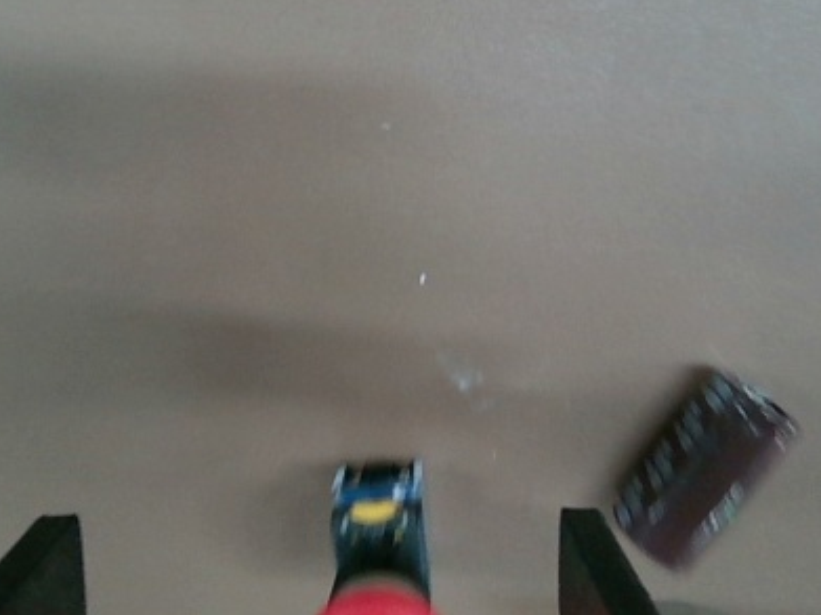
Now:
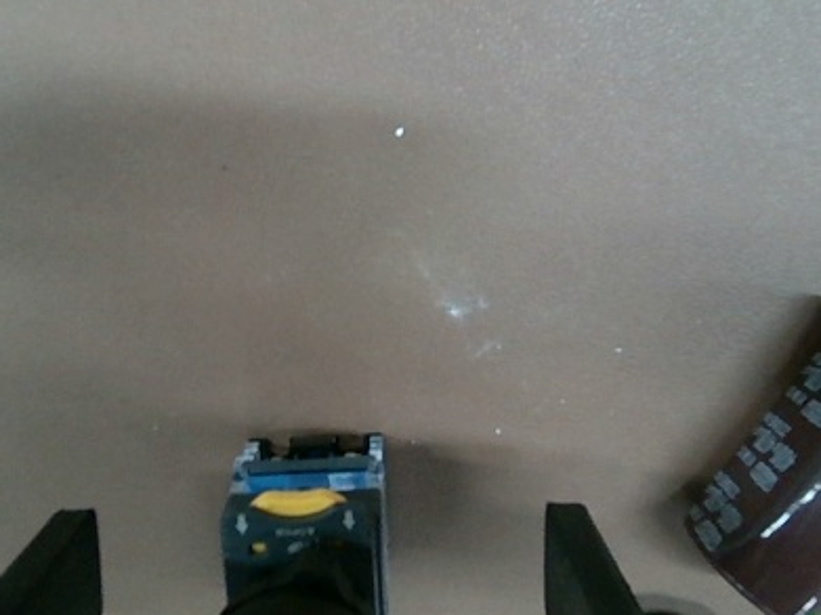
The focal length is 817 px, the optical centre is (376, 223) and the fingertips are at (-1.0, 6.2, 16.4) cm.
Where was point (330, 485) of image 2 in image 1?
[393, 497]
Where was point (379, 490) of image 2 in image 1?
[421, 500]
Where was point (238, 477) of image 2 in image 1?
[336, 493]
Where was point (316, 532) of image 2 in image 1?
[387, 528]
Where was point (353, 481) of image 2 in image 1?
[406, 493]
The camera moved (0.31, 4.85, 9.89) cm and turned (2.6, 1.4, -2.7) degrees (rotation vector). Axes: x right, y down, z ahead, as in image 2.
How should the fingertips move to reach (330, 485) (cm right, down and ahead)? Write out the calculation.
Match in image 1: (393, 497)
Lens distortion: small
Without the rotation = (393, 497) rotated by (-2.6, -1.4, 2.7) degrees = (359, 539)
Parallax in y = 539 - 485 = 54 px
Pixels from centre = 539 - 223 = 316 px
Depth = (focal length · move down - pixels from centre · move ahead) / parallax = (817 · 4.85 - 316 · 9.89) / 54 = (3962.45 - 3125.24) / 54 = 837.21 / 54 = 15.5 cm
Right of the camera = (x - centre x) · depth / focal length = (330 - 376) · 15.5 / 817 = -0.9 cm
Down from the camera = (y - centre y) · depth / focal length = (485 - 223) · 15.5 / 817 = 5.0 cm
From the fingertips = (right, down, depth) - fingertips = (-0.9, 5.0, 15.5) - (-1.0, 6.2, 16.4) = (0.1, -1.2, -0.9) cm
Would the fingertips close on that exact spot? maybe
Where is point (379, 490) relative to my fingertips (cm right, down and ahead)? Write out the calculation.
Match in image 1: (421, 500)
Lens distortion: small
Without the rotation = (421, 500) rotated by (-2.6, -1.4, 2.7) degrees = (387, 543)
Parallax in y = 543 - 490 = 53 px
Pixels from centre = 543 - 223 = 320 px
Depth = (focal length · move down - pixels from centre · move ahead) / parallax = (817 · 4.85 - 320 · 9.89) / 53 = (3962.45 - 3164.8) / 53 = 797.65 / 53 = 15.0 cm
Right of the camera = (x - centre x) · depth / focal length = (379 - 376) · 15.0 / 817 = 0.1 cm
Down from the camera = (y - centre y) · depth / focal length = (490 - 223) · 15.0 / 817 = 4.9 cm
From the fingertips = (right, down, depth) - fingertips = (0.1, 4.9, 15.0) - (-1.0, 6.2, 16.4) = (1.1, -1.3, -1.4) cm
Would the fingertips close on that exact spot? maybe
